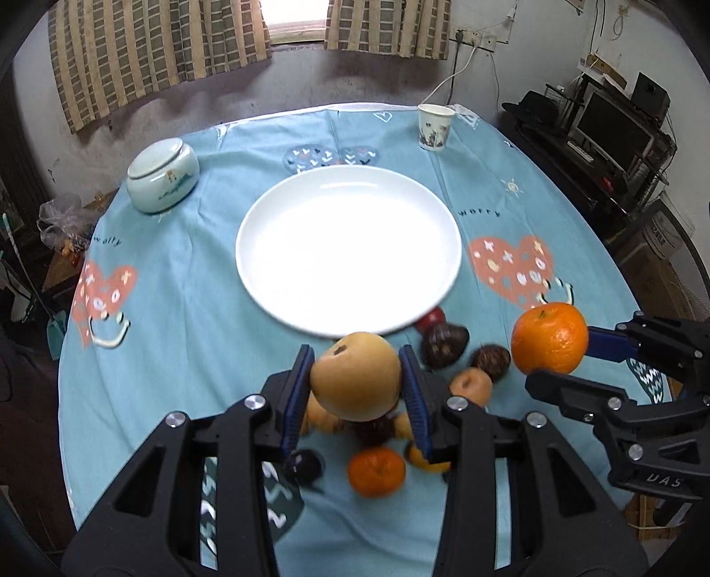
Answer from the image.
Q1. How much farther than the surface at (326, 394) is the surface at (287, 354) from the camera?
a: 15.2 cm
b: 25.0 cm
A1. a

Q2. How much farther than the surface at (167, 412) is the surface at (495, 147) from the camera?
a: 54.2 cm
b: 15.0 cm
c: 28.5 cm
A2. c

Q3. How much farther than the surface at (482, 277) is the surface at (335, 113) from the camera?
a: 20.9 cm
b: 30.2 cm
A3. a

